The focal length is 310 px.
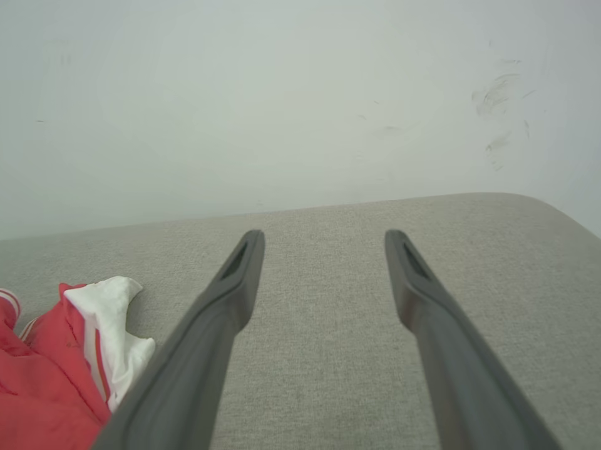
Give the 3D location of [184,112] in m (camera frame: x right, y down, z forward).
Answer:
(-0.207, -0.202, 0.554)

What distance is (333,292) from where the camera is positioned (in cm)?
29.1

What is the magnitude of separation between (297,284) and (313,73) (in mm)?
377

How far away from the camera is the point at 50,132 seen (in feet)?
1.921

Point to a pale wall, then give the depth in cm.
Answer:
[299,94], 52.8 cm

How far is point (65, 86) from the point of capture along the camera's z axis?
0.542 m

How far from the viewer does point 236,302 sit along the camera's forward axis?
83mm

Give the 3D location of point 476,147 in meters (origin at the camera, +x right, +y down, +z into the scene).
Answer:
(0.334, -0.149, 0.555)

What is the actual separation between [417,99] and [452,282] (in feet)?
1.215

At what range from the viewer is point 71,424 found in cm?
18.0

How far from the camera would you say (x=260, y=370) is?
0.763 feet

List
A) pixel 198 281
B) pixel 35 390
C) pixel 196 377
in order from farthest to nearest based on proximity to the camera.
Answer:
pixel 198 281, pixel 35 390, pixel 196 377

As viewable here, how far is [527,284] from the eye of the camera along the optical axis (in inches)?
10.67

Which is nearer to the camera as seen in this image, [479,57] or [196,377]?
[196,377]

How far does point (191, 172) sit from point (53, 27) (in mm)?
311

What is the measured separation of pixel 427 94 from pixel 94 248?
57.5 cm

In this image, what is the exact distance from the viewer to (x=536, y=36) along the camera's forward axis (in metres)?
0.456

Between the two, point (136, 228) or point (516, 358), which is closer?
point (516, 358)
